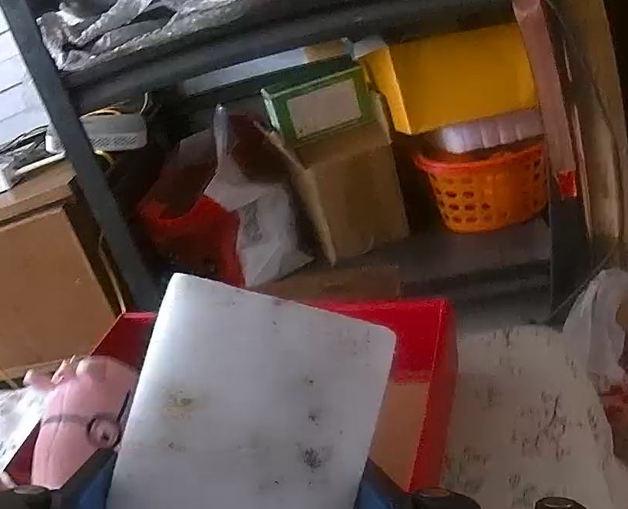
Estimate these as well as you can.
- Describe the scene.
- A dark metal shelf holds a cardboard box, a green box, a yellow container, an orange basket and some bags. In front of it are a red open box and a pink pig-like toy. A flat white panel with dark smudges covers much of the foreground.
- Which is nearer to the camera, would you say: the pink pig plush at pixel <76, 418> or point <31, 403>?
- Looks like the pink pig plush at pixel <76, 418>.
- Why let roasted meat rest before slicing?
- Resting helps the meat hold on to its juices when it is cut.
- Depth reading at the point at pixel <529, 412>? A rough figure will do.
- About 36 cm.
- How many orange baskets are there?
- One.
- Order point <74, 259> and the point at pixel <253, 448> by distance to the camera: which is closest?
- The point at pixel <253, 448> is nearer the lens.
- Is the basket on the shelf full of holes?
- Yes, its sides are.
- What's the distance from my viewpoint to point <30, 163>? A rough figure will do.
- The camera is 76 cm from point <30, 163>.
